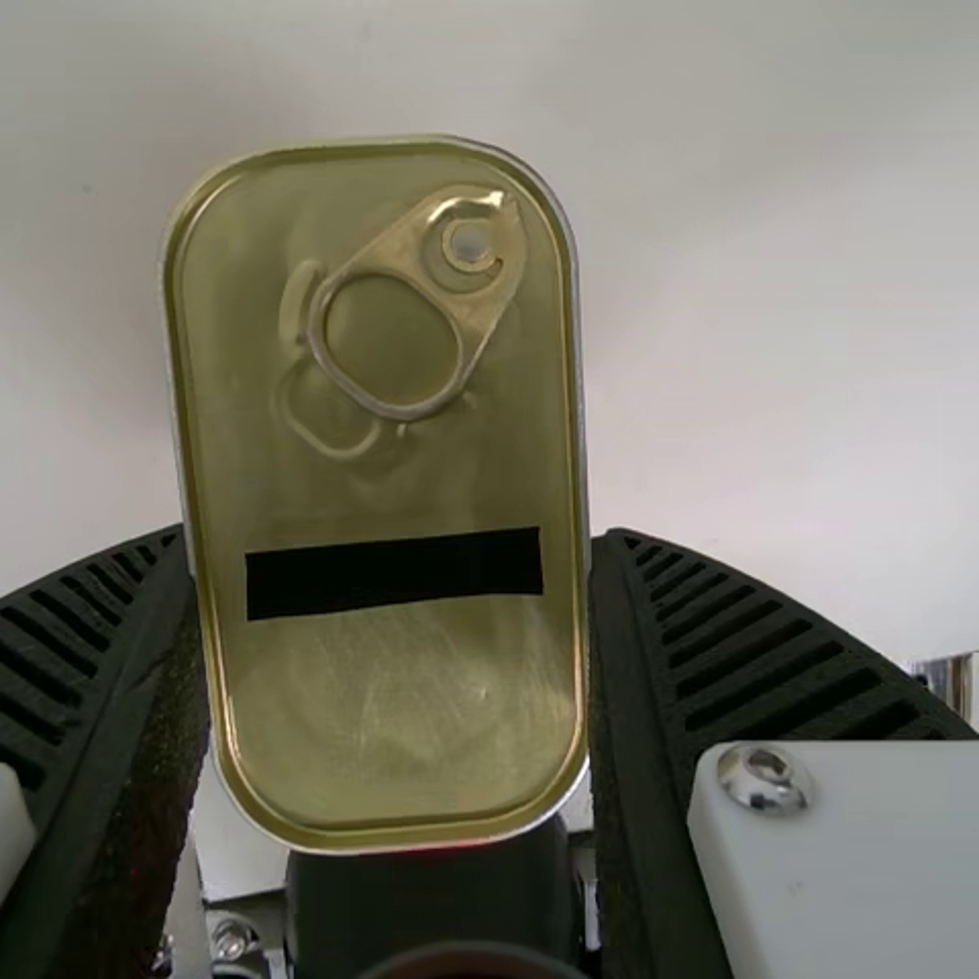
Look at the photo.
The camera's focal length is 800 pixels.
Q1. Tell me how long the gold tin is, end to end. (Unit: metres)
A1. 0.100 meters

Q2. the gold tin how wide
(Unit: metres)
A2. 0.056 meters

